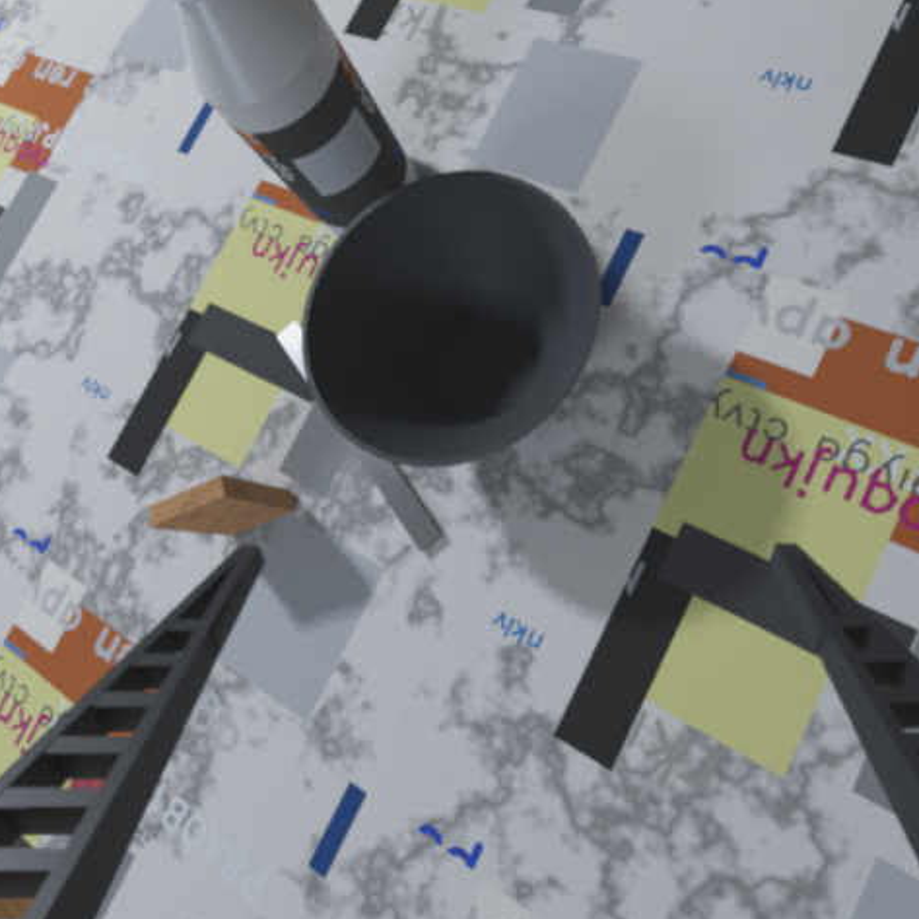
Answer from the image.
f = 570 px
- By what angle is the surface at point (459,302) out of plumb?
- 32 deg.
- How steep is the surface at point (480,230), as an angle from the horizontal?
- 62 deg.
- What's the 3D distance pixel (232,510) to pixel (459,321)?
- 5.7 inches.
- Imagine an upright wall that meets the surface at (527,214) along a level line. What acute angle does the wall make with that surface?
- 24 deg.
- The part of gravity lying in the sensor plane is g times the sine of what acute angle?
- 22 deg.
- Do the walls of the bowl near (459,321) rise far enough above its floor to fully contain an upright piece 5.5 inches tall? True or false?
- False.
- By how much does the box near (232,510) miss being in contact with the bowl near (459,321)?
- 2.5 inches.
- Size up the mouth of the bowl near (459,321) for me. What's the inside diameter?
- 4.8 inches.
